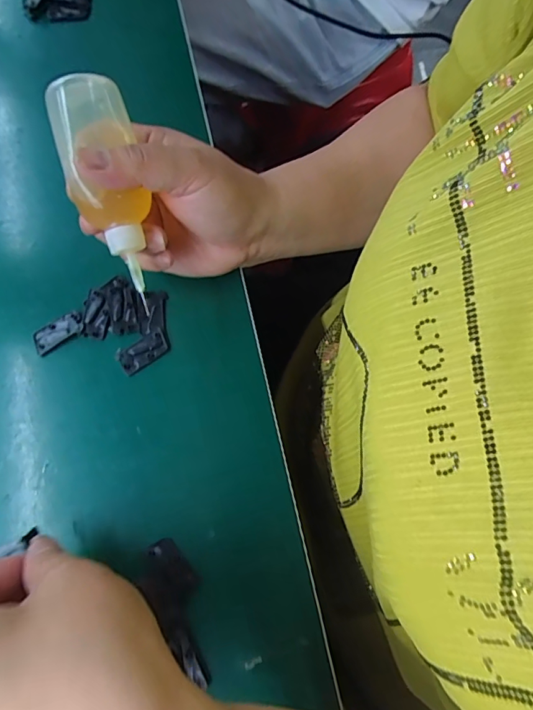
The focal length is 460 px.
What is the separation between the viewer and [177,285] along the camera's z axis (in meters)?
0.316

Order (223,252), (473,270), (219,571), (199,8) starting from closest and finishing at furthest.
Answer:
(473,270)
(219,571)
(223,252)
(199,8)

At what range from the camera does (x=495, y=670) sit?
0.152 metres

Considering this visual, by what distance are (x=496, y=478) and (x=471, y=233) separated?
0.326 ft

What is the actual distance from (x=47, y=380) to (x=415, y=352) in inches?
9.10

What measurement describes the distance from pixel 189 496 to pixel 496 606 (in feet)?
0.592

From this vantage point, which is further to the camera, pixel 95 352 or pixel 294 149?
pixel 294 149

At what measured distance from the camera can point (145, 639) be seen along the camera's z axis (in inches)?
6.60

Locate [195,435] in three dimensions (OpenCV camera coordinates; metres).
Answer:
(-0.045, 0.051, 0.288)

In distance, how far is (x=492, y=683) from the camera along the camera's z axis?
15.2 cm

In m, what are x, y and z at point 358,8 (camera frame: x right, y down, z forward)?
(0.118, -0.446, 0.591)

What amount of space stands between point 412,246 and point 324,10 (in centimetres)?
54.0

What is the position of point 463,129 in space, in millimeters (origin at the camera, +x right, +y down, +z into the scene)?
(89, -102, 208)

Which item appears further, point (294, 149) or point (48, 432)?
point (294, 149)

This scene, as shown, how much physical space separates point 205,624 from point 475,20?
0.364 m

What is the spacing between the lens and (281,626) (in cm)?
25.8

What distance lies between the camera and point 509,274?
0.179 metres

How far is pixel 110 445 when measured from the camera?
0.936 feet

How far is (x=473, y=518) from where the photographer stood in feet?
0.526

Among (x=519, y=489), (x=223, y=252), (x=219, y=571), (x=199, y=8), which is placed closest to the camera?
(x=519, y=489)

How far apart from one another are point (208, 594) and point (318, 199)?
0.255 m

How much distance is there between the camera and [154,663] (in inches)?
6.39

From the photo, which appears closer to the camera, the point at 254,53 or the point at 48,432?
the point at 48,432
